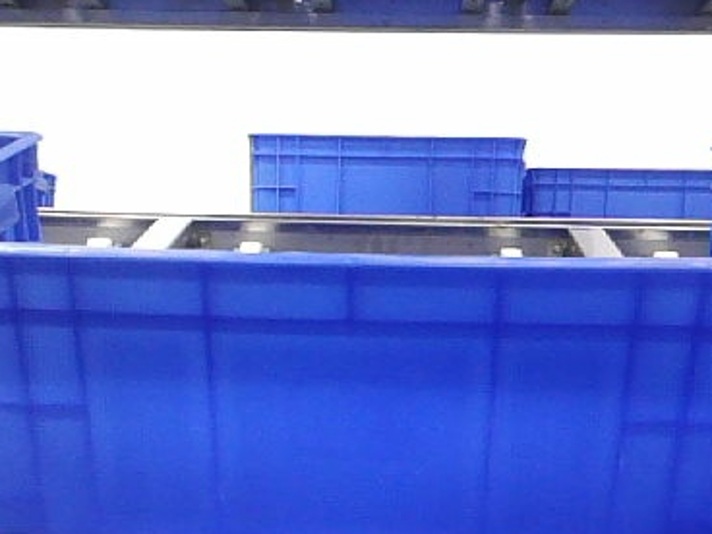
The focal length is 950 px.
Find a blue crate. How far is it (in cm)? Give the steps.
Position in the image: (382, 175)
Edges: (251, 173), (522, 177)
Size in the image = √((522 − 251)² + (177 − 173)²) = 271 px
Physical size ≈ 42.7 cm
Depth = focal length × physical size ÷ size in the image = 950 × 42.7 ÷ 271 = 149.7 cm
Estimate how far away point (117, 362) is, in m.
0.471
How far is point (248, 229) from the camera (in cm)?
113.3
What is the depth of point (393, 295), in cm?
45.1
